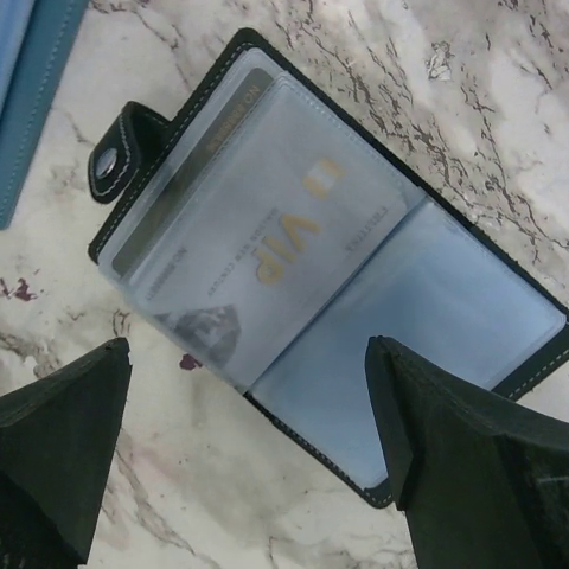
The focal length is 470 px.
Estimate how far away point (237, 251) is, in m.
0.16
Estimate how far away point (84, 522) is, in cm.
11.3
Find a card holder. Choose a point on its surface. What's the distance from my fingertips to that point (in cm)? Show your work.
Where the fingertips would meet: at (249, 349), depth ≈ 14.9 cm
Card holder: at (279, 302), depth ≈ 16.0 cm
Ahead = object depth − fingertip depth = 16.0 − 14.9 = 1.1 cm
Right of the fingertips ≈ 1.0 cm
Down from the fingertips ≈ -1.4 cm
Distance = √(ahead² + right² + down²) = √(1.1² + 1.0² + (-1.4)²) = 2.0 cm
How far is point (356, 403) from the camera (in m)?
0.17
